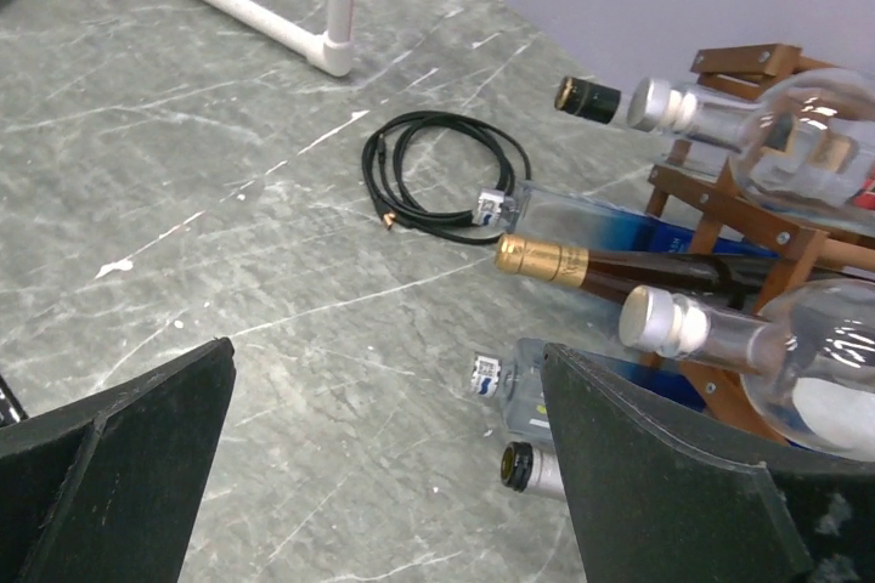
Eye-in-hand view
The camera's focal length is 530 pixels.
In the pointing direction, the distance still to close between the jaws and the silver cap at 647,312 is 8 cm.
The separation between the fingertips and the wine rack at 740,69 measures 41 cm.
